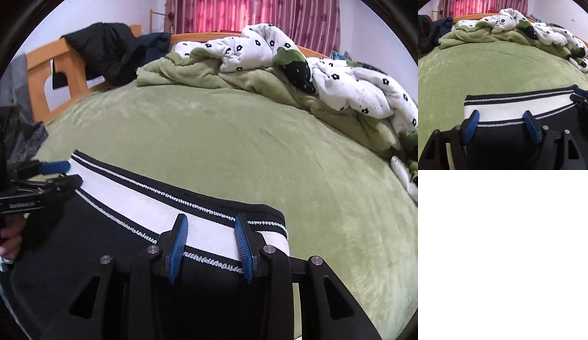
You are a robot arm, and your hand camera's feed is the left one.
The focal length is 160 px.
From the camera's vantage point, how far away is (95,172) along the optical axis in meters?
0.177

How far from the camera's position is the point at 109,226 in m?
0.132

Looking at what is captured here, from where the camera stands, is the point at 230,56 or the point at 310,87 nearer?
the point at 310,87

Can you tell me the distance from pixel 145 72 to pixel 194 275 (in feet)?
2.560

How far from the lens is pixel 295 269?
6.7 cm

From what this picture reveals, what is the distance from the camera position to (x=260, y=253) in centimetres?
7.8

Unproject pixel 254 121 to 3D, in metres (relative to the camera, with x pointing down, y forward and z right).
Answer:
(-0.130, 0.344, 0.096)

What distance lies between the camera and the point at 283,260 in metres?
0.071

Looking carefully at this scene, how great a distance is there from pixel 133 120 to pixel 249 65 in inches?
16.49

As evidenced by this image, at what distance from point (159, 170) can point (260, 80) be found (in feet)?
1.501

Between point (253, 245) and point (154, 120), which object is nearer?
point (253, 245)

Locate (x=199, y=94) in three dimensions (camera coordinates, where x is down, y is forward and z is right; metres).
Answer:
(-0.271, 0.471, -0.043)

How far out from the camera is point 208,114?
363mm

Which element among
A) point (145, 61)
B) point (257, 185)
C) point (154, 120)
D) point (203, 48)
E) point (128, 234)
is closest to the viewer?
point (128, 234)

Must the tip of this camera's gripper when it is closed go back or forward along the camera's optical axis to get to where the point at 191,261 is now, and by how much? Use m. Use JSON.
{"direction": "back", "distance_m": 0.023}

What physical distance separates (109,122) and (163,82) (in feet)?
1.132

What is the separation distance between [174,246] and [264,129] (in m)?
0.307

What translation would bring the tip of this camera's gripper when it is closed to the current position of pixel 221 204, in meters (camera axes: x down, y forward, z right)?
(-0.015, 0.005, 0.007)

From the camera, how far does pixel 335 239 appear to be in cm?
15.3

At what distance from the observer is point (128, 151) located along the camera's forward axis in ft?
0.850

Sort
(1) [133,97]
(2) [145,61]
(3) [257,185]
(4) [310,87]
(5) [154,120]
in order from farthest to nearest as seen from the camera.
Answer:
(2) [145,61], (1) [133,97], (4) [310,87], (5) [154,120], (3) [257,185]

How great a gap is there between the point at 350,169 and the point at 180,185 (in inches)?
13.61

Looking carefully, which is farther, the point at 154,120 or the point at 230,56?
the point at 230,56

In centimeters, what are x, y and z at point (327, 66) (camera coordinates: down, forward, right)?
(-37.4, 33.3, 38.5)

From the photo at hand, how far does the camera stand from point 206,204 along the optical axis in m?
0.134

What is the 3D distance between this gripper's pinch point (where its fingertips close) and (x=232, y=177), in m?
0.104

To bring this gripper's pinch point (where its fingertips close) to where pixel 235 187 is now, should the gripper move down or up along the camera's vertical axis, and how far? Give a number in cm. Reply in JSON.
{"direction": "up", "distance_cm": 2.5}
